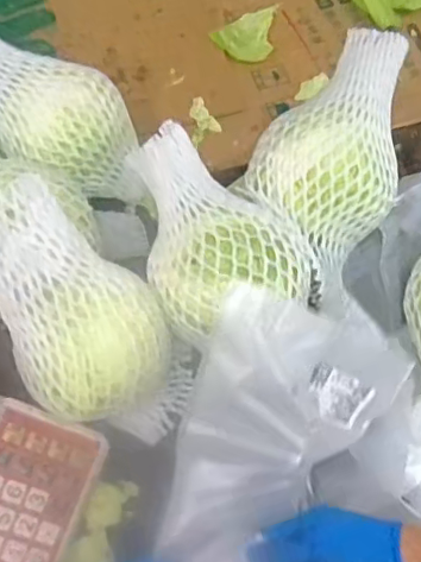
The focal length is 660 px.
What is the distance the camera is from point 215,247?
55.5 centimetres

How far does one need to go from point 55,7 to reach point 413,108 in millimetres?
457

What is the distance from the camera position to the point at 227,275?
0.550 meters

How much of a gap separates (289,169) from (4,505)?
375 millimetres

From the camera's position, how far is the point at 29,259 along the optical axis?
1.655 ft

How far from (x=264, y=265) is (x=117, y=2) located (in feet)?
1.573

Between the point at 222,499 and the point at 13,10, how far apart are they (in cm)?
67.7

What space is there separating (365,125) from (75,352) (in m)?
0.330

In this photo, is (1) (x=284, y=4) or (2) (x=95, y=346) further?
(1) (x=284, y=4)

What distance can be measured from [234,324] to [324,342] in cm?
8.2

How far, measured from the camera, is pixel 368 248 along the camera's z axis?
0.683 metres

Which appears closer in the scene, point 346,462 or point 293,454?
point 293,454

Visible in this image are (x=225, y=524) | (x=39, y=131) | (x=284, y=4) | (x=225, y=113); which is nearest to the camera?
(x=225, y=524)

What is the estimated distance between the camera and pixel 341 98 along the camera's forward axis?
61.8 centimetres

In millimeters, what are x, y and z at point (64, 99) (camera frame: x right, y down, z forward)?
(-136, -171, 655)

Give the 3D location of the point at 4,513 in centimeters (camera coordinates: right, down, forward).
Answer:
(-16.5, 18.7, 54.0)

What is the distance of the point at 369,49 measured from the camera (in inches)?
24.84

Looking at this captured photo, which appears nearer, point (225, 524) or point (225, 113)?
point (225, 524)

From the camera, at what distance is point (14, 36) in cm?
84.4

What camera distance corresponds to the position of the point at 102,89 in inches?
26.54

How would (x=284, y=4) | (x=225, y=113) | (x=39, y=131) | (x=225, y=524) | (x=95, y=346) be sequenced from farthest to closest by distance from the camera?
(x=284, y=4)
(x=225, y=113)
(x=39, y=131)
(x=95, y=346)
(x=225, y=524)

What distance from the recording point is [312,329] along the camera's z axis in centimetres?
48.2

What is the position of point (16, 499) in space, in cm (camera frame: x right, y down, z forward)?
(-15.7, 17.8, 54.7)
